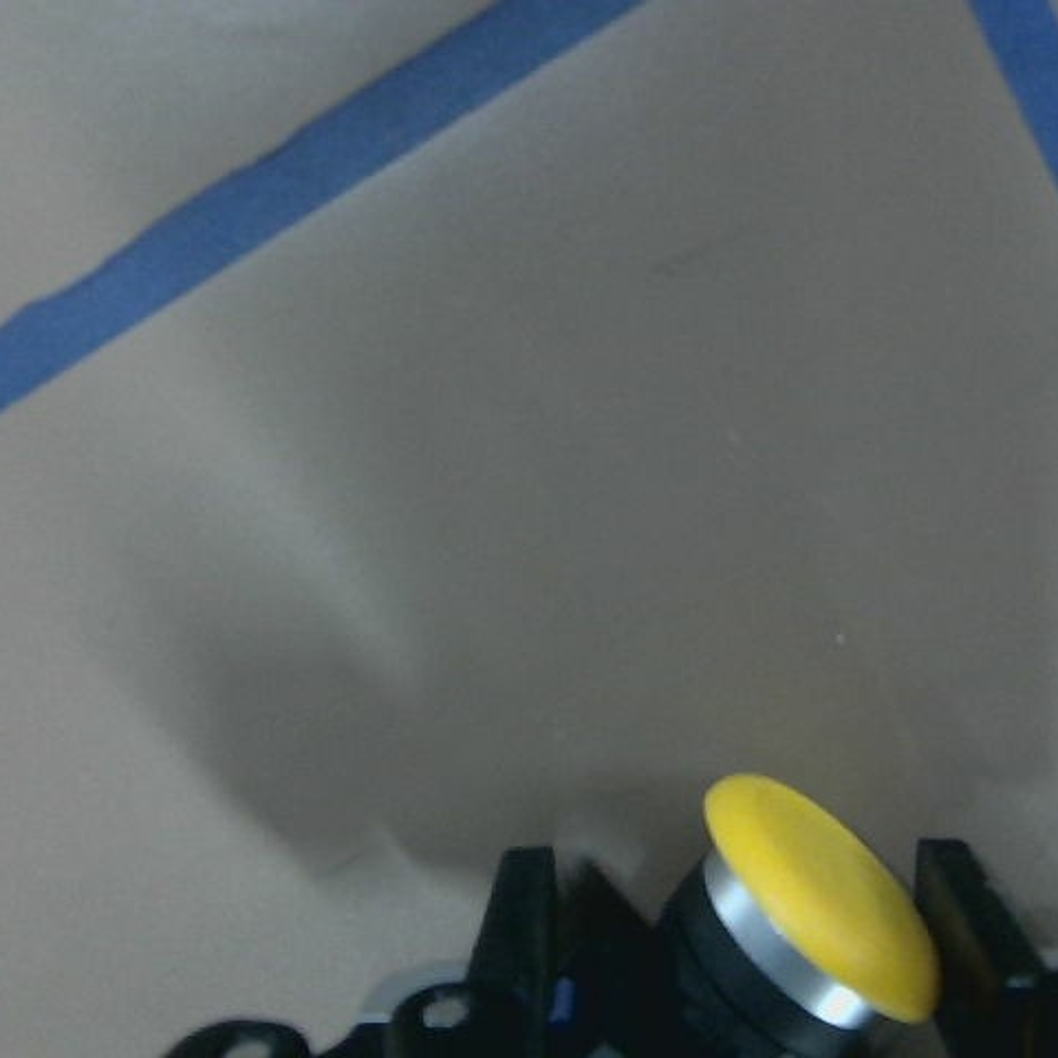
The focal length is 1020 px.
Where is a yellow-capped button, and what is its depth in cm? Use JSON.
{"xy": [810, 871], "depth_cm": 13.1}
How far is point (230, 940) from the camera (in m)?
0.159
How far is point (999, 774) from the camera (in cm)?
15.8
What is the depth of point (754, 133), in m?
0.142
